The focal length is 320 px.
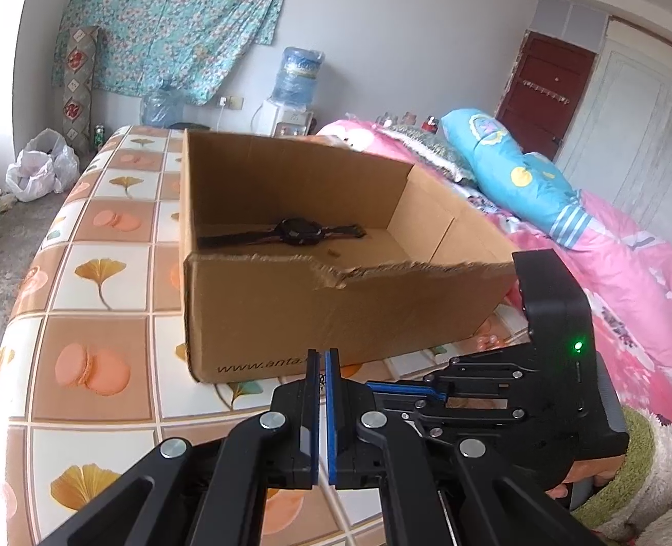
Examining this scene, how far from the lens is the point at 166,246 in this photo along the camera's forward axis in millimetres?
298

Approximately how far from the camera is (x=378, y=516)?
159mm

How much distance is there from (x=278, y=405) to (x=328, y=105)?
7.619ft

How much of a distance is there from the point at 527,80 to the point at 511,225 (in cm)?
285.9

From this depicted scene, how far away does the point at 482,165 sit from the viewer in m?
0.768

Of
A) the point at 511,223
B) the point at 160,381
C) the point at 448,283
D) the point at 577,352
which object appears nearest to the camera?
the point at 577,352

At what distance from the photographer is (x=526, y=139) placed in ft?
7.988

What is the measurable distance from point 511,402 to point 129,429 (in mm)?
238

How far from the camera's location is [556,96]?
80.85 inches

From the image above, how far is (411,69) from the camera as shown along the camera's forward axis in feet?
6.778

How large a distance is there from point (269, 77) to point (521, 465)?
7.247 feet

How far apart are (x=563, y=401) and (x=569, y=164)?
3.014 m

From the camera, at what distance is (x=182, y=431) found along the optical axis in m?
0.167

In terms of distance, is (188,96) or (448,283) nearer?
(448,283)

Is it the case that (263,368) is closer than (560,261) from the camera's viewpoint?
No

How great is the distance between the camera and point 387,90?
212.9 cm

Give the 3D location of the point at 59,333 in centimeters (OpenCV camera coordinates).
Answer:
(-21.5, 4.6, 17.2)

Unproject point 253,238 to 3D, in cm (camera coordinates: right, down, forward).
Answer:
(-9.2, -3.9, 34.4)

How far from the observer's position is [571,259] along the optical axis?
0.632 metres

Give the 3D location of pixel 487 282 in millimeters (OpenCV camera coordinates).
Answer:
(133, 8, 255)

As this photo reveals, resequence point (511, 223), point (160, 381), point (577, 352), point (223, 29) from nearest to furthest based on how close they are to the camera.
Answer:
point (577, 352)
point (160, 381)
point (511, 223)
point (223, 29)

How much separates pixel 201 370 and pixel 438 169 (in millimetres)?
728

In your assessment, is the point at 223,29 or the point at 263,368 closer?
the point at 263,368
